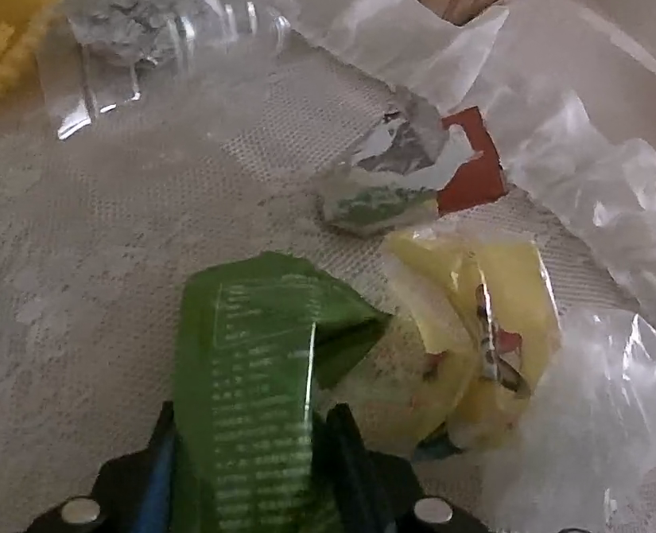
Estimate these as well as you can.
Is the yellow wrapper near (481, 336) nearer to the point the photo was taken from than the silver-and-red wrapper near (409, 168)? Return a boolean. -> true
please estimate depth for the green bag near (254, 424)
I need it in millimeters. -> Estimated at 101 millimeters.
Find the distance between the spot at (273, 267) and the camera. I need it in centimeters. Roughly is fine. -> The depth is 13 centimeters.
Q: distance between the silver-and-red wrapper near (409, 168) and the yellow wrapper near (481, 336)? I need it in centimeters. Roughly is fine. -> Roughly 6 centimeters.
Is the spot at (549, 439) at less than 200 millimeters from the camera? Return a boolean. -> true
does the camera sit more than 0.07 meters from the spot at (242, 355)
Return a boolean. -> true
